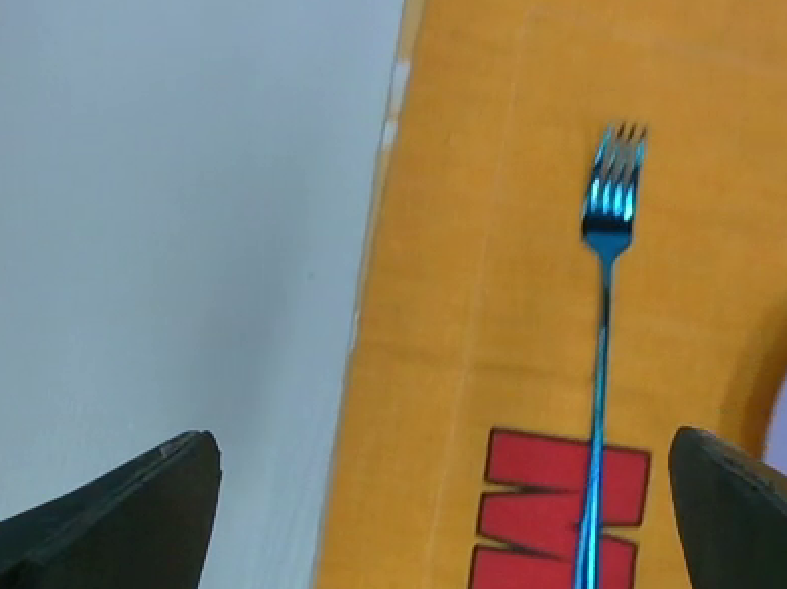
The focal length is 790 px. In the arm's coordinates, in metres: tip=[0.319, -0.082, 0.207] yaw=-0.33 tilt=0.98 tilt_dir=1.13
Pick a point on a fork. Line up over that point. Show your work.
Fork: at (620, 156)
Going straight down, the gripper lands at: (371, 439)
Error right in the picture ≈ 0.112 m
Error up in the picture ≈ 0.128 m
Picture right, in the arm's axes = (cos(yaw), sin(yaw)) = (cos(-0.33), sin(-0.33)) = (0.946, -0.324)
Picture up, in the arm's axes = (-sin(yaw), cos(yaw)) = (0.324, 0.946)
Move = error right × picture right + error up × picture up = 0.112 × (0.946, -0.324) + 0.128 × (0.324, 0.946) = (0.147, 0.085) m
Target = tip + move = (0.319, -0.082) + (0.147, 0.085) = (0.466, 0.003) m
Length of the move = √(0.147² + 0.085²) = 0.170 m
Lined up before moving (within 0.02 m)? 0.170 ≥ 0.02, so no
